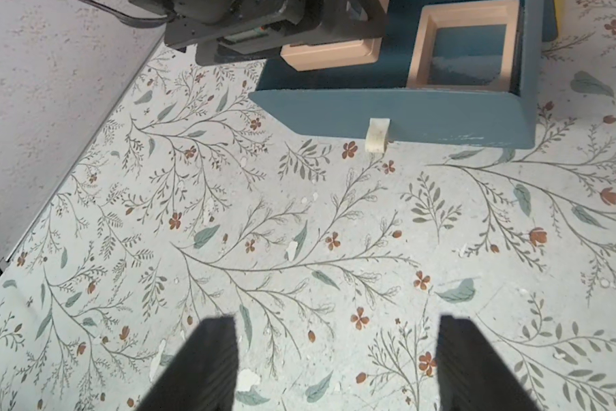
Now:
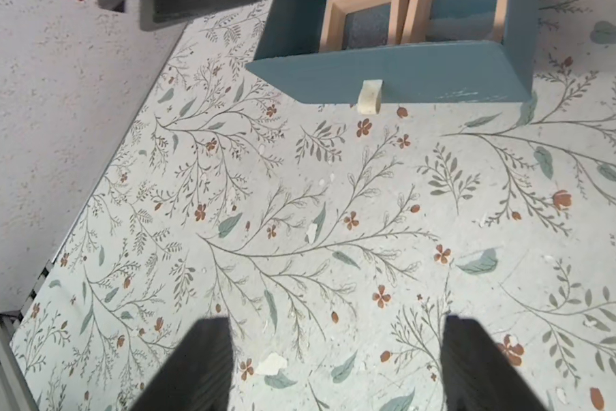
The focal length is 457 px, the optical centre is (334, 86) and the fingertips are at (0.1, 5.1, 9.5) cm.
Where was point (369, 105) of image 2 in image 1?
[377, 143]
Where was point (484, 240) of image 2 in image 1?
[463, 269]
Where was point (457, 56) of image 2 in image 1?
[472, 104]
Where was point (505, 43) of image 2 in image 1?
[520, 97]
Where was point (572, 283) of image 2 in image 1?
[544, 316]
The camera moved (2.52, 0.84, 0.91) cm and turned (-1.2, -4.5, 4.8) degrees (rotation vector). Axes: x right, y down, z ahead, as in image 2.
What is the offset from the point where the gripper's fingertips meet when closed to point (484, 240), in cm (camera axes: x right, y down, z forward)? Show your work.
Match in image 1: (463, 269)
Lens distortion: small
Corrected for the turn = (463, 269) rotated by (1.2, 4.5, -4.8) degrees = (516, 250)
Shift in x = 516 - 484 = 32 px
Pixels from centre = 516 - 334 = 182 px
Depth = (focal length * move right - pixels from centre * move ahead) / shift = (457 * 2.52 - 182 * 0.91) / 32 = (1151.64 - 165.62) / 32 = 986.02 / 32 = 30.8 cm
Right of the camera: about 10.2 cm
Down from the camera: about 9.7 cm
Offset = (right, down, depth) - fingertips = (10.2, 9.7, 30.8) - (0.1, 5.1, 9.5) = (10.1, 4.6, 21.3) cm
Between the fingers? no
